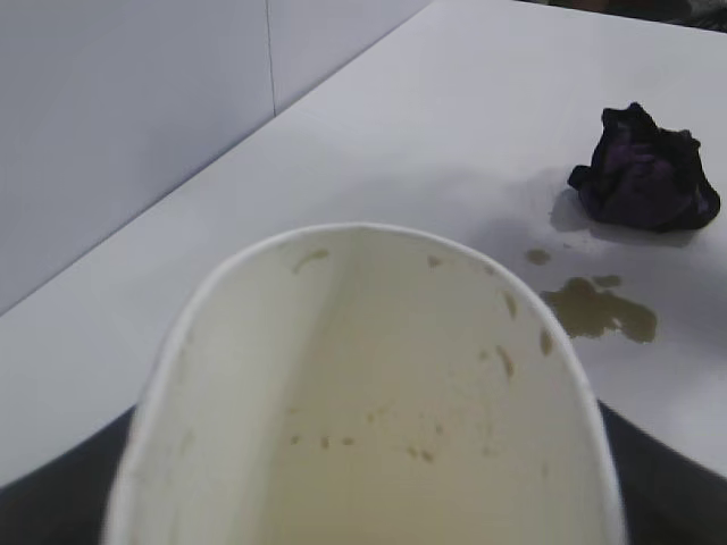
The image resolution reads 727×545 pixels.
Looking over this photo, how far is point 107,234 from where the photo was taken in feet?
1.20

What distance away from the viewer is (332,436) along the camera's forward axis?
0.483 feet

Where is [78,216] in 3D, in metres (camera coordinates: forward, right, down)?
(0.344, -0.170, -0.024)

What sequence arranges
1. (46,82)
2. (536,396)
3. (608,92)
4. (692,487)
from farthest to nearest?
(608,92) > (46,82) > (536,396) > (692,487)

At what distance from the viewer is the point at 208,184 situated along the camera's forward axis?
0.41 m

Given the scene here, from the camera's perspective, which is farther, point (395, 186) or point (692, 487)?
point (395, 186)

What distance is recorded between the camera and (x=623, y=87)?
0.50m

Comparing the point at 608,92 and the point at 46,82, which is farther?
the point at 608,92

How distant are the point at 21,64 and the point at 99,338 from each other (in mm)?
144

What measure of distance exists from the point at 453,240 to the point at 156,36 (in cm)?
21.6

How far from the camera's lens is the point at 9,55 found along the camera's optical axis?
283 millimetres

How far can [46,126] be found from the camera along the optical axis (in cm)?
31.0

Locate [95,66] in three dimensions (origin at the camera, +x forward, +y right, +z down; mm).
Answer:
(323, -150, -105)

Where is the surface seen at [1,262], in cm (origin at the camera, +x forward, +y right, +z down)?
(31.5, -19.6, 0.3)

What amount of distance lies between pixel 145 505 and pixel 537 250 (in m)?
0.30

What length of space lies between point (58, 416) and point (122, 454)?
24.1 centimetres

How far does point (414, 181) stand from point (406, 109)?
0.324 feet

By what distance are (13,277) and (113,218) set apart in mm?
65

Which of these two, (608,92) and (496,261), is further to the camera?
(608,92)

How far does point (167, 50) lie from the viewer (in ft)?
1.18

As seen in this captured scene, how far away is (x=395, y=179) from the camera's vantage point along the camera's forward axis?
0.41 meters

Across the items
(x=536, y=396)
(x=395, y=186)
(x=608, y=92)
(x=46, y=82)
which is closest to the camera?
(x=536, y=396)

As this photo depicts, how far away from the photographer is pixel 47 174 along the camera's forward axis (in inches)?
12.53
